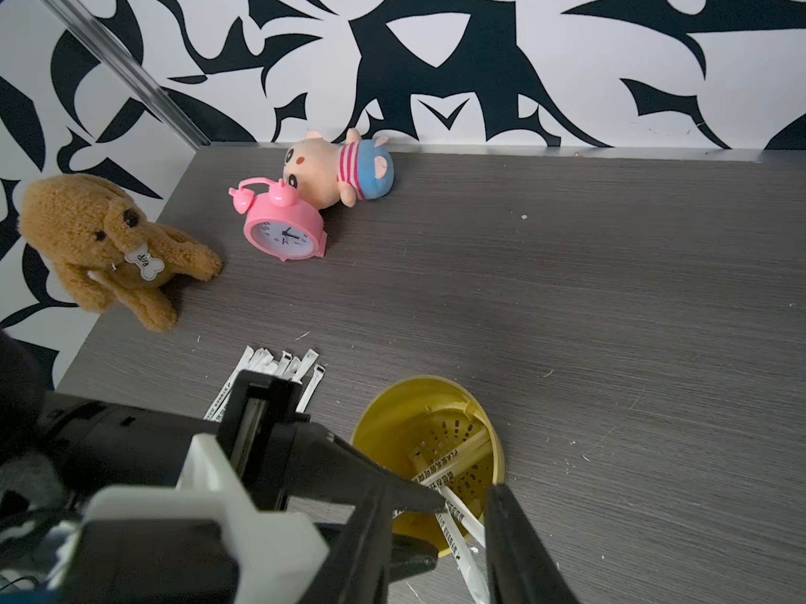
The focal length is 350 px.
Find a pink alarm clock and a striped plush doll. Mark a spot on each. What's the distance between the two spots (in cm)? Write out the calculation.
Pink alarm clock: pixel (283, 226), depth ≈ 48.6 cm
Striped plush doll: pixel (332, 172), depth ≈ 51.0 cm
Gap in the image plane ≈ 9.9 cm
Depth gap = 51.0 - 48.6 = 2.4 cm
Straight-line distance = √(gap in the image plane² + depth gap²) = √(9.9² + 2.4²) = 10.2 cm
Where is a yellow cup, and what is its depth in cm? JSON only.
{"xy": [425, 413], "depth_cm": 30.1}
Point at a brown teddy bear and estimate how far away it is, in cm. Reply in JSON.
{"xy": [114, 254], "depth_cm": 46.4}
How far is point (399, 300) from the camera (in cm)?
49.1
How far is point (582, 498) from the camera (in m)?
0.351
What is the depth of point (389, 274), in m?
0.511
